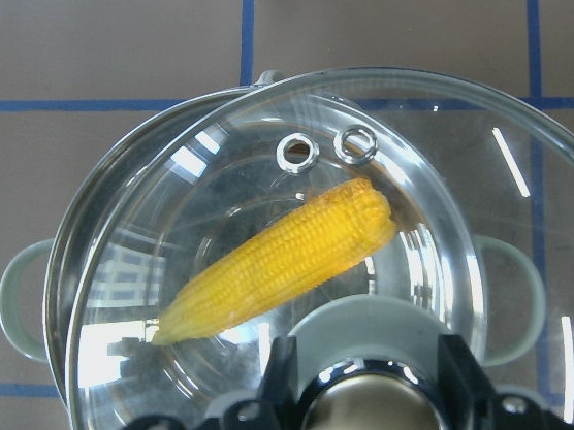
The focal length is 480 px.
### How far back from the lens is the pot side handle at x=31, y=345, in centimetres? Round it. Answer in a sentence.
The camera sees the pot side handle at x=31, y=345 at a depth of 29 centimetres.

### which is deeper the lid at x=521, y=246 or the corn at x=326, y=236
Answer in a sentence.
Between the lid at x=521, y=246 and the corn at x=326, y=236, the more distant from the lens is the lid.

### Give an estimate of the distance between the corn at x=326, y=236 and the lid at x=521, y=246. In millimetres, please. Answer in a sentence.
Between the corn at x=326, y=236 and the lid at x=521, y=246, the distance is 191 millimetres.

